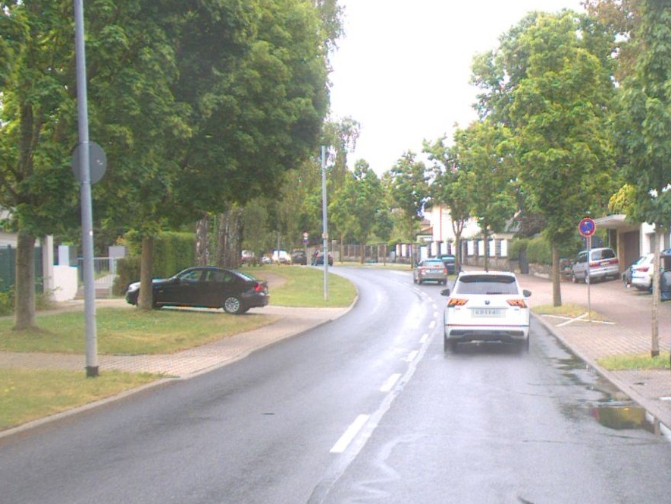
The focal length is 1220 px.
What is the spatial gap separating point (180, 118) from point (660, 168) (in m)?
9.74

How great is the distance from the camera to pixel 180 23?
2523 centimetres

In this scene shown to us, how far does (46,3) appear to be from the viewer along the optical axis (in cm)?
2365

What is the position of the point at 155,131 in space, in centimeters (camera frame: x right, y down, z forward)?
(-355, -228, 2522)

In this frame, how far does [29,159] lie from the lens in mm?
26299

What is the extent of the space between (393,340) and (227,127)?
761 cm

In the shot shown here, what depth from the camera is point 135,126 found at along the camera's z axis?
25.7 meters

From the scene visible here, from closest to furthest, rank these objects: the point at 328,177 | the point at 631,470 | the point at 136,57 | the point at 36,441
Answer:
the point at 631,470
the point at 36,441
the point at 136,57
the point at 328,177

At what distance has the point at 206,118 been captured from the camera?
28.1m

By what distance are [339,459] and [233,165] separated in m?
22.5

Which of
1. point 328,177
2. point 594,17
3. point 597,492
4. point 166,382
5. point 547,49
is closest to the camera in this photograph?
point 597,492

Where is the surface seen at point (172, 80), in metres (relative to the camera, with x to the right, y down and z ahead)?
(-3.28, -3.32, 25.74)

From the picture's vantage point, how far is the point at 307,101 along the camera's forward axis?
34.1m

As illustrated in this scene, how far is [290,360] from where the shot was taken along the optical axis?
2361cm

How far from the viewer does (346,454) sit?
1118 cm

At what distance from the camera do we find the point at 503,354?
25.1 m

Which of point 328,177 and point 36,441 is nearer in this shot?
point 36,441

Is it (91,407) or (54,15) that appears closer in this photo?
(91,407)

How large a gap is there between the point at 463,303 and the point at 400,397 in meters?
8.58

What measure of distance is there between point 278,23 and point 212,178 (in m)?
5.58

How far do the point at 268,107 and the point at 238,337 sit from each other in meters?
6.72

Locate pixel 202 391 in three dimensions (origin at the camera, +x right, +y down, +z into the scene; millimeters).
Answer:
(-1861, 1874, 17653)

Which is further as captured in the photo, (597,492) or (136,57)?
(136,57)
